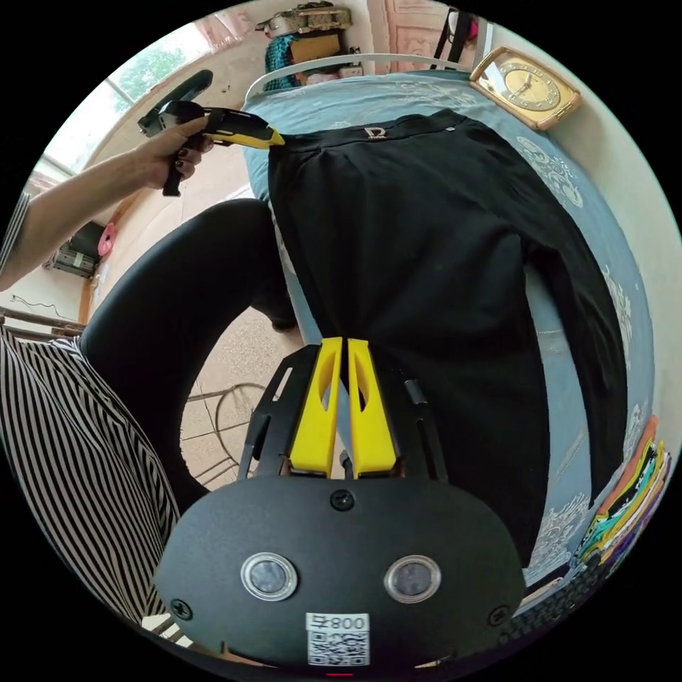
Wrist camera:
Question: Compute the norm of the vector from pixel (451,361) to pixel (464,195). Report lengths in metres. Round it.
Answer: It's about 0.24 metres.

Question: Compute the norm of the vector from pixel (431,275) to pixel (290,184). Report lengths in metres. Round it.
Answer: It's about 0.23 metres.

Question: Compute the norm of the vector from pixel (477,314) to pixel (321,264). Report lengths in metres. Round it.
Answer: It's about 0.18 metres.

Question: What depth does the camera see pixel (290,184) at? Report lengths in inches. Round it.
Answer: Close to 9 inches.

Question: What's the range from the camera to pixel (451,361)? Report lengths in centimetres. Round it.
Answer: Its depth is about 20 centimetres.

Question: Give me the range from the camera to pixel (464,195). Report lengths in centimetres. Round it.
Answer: Pixel (464,195) sits about 21 centimetres away.

